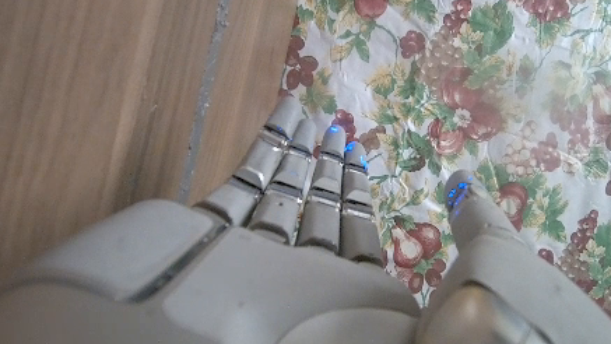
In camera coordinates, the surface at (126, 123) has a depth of 7.3 inches.
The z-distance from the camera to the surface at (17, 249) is 5.6 inches.
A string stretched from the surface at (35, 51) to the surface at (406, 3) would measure 19.3 inches.
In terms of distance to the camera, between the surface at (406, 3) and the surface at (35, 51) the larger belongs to the surface at (406, 3).
